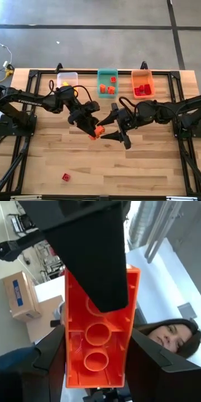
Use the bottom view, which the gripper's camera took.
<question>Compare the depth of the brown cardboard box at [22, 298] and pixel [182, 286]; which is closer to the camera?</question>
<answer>the brown cardboard box at [22, 298]</answer>
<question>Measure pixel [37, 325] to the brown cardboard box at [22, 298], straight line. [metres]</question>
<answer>0.651 metres</answer>
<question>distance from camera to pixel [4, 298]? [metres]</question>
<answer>2.799 metres</answer>
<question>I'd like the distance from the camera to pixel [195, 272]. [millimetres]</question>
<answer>3243 millimetres</answer>
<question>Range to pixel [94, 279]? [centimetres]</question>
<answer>7.0 centimetres</answer>
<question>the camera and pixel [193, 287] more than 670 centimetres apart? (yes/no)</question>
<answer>no</answer>
